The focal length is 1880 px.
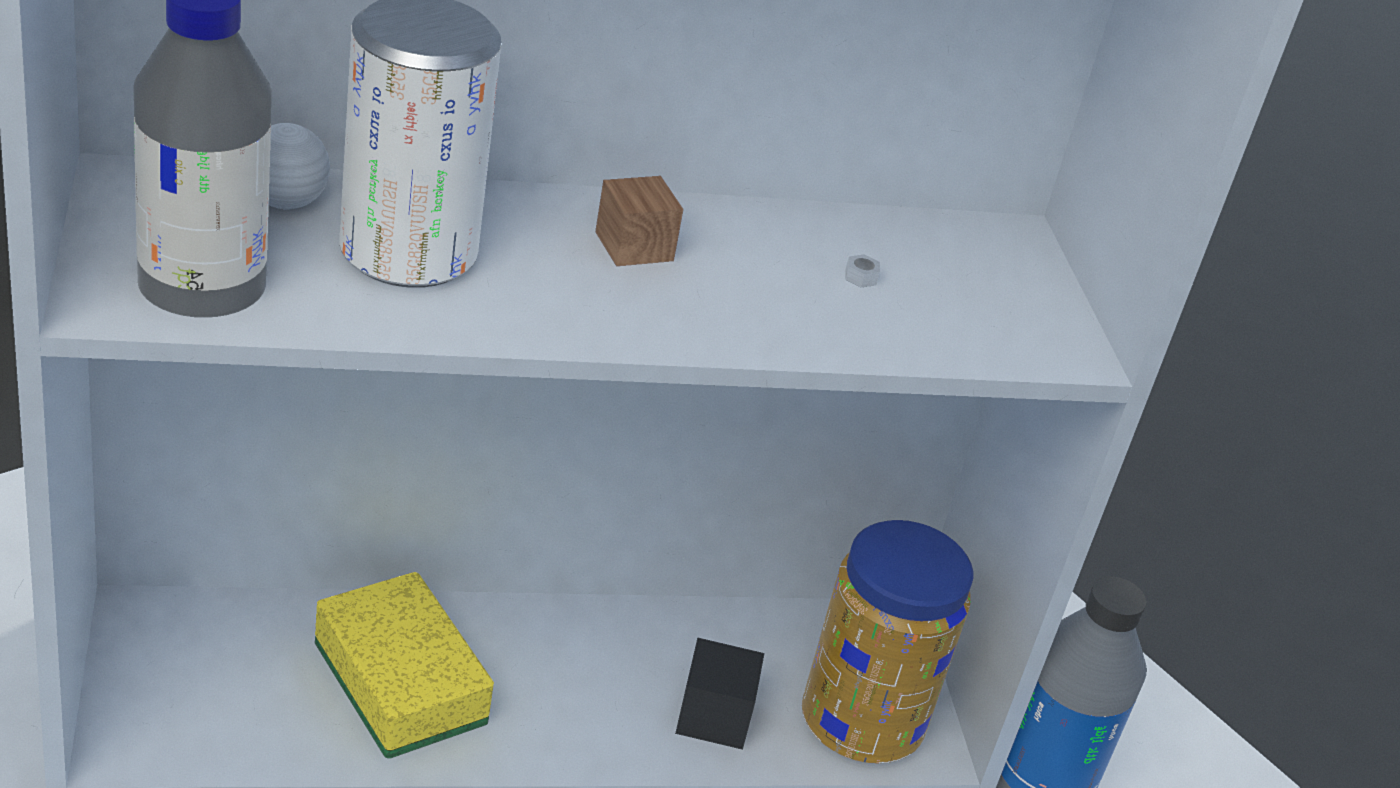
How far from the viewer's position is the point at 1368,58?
408.7cm

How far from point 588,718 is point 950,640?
21.4 centimetres

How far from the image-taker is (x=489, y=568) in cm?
114.3

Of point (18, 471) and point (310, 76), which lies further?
point (18, 471)

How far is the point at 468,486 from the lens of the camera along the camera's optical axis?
110.0 cm

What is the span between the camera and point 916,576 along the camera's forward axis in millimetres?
1032

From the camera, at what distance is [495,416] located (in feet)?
3.512

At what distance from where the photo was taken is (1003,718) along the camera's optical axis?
106.5 cm

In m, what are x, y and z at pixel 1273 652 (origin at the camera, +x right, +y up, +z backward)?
(0.762, -0.343, -2.503)

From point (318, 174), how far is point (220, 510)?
0.268 metres

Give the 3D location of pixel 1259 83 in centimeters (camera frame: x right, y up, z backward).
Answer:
(24.3, 13.5, -81.9)

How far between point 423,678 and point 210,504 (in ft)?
0.535

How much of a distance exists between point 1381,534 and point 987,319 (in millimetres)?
2006

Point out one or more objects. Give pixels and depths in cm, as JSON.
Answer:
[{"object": "bottle", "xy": [1082, 693], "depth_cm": 102.9}, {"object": "block", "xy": [638, 220], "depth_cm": 91.5}]

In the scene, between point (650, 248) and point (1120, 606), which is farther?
point (1120, 606)

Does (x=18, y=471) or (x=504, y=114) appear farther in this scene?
(x=18, y=471)

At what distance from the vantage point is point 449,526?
3.666 feet

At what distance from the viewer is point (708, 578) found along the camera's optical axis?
1.175m
